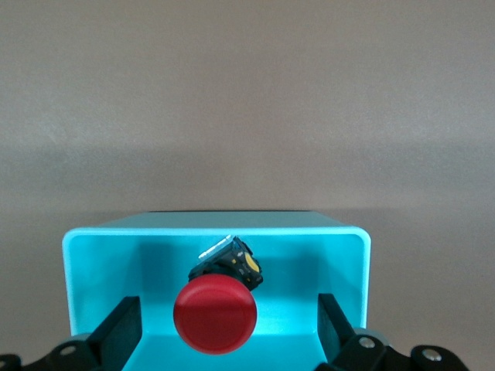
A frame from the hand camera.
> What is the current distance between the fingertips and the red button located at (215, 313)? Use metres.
About 0.021 metres.
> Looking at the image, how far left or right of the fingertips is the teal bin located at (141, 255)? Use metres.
Left by 0.070 metres.
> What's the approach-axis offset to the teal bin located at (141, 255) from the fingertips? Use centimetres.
About 5.8 centimetres.
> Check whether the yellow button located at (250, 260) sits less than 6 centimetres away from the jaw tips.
Yes.
